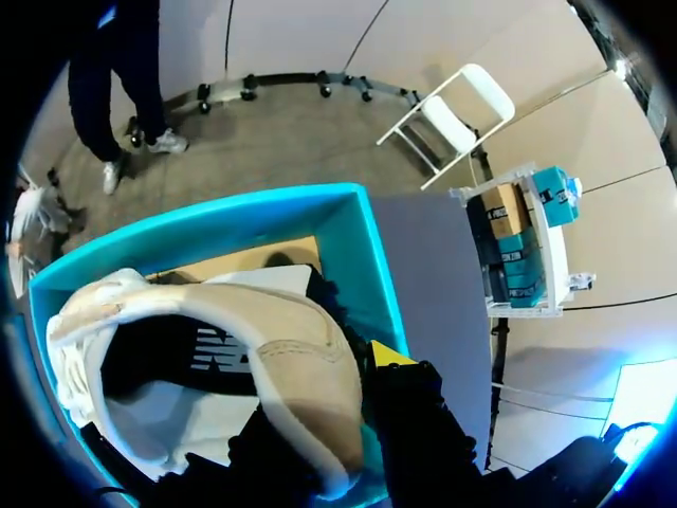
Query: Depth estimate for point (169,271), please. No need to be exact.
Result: 20 cm
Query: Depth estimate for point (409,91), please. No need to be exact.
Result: 151 cm
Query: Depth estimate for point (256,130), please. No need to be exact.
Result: 102 cm
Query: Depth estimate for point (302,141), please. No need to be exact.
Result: 112 cm
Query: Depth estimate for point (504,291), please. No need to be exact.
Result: 113 cm
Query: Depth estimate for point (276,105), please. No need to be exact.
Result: 110 cm
